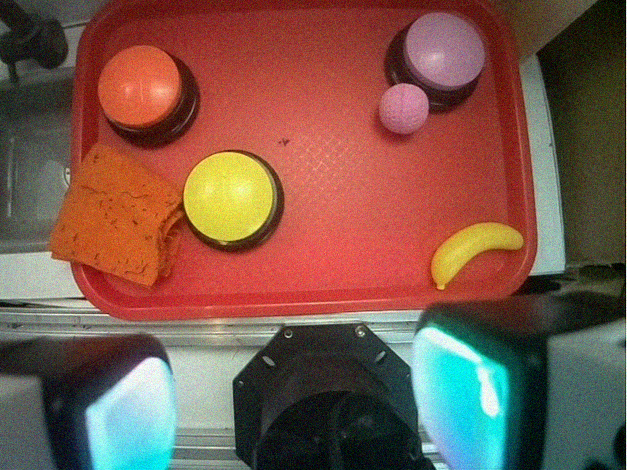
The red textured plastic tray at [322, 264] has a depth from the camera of 287 millimeters.
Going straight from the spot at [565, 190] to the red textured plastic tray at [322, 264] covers 255 millimeters.
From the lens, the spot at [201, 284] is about 284 millimeters away.
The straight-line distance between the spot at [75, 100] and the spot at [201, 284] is 205 millimeters.
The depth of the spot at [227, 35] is 294 millimeters.
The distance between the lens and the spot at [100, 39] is 288 millimeters.
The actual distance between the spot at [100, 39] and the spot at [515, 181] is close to 412 millimeters.
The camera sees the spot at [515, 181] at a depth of 287 millimeters.
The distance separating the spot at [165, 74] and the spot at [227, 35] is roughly 78 millimeters.
